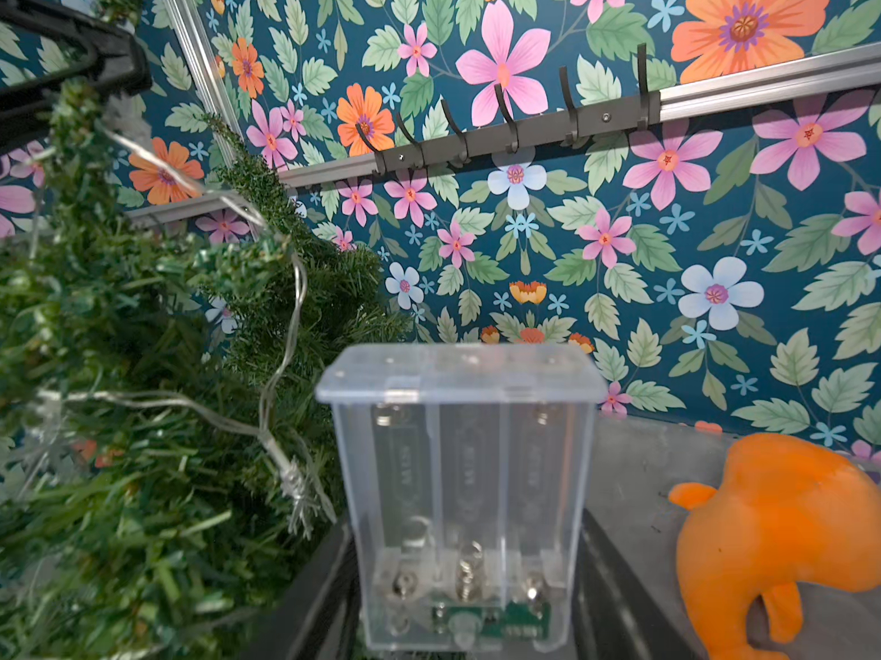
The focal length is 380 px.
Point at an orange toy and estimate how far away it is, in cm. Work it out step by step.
Location: (794, 521)
Endpoints: (686, 605), (866, 474)
Apparent size = sqrt((866 - 686)^2 + (605 - 474)^2) = 223 px
Real size ≈ 18.0 cm
Distance = focal length * real size / apparent size = 380 * 18.0 / 223 = 30.7 cm
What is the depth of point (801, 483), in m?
0.327
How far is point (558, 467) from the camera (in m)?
0.074
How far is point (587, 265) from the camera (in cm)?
52.8
